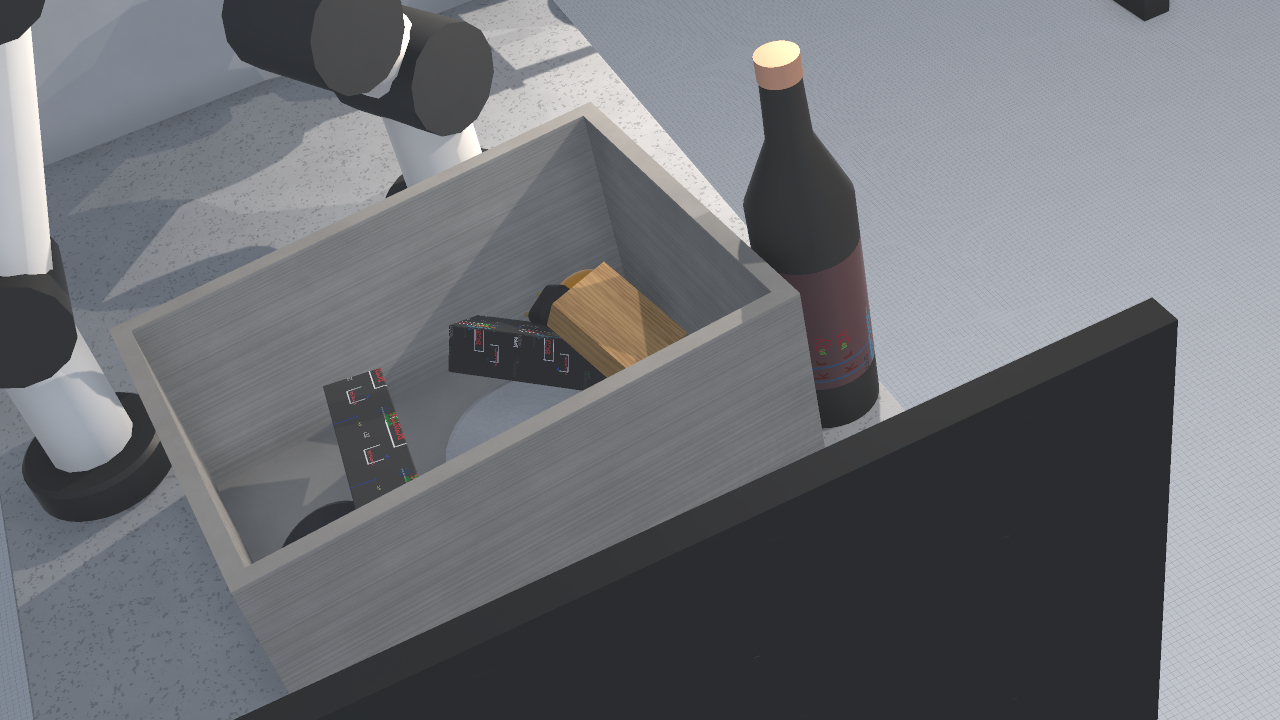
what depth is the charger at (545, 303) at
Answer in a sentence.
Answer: The charger at (545, 303) is at a depth of 119.4 centimeters.
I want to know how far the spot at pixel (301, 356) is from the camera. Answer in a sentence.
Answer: From where the picture was taken, the spot at pixel (301, 356) is about 122.0 centimeters away.
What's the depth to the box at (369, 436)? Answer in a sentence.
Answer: The camera sees the box at (369, 436) at a depth of 109.2 centimeters.
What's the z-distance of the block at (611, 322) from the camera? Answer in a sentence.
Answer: In camera coordinates, the block at (611, 322) has a depth of 110.5 centimeters.
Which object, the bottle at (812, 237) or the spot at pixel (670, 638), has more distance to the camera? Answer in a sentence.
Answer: Of the bottle at (812, 237) and the spot at pixel (670, 638), the one farther from the camera is the bottle at (812, 237).
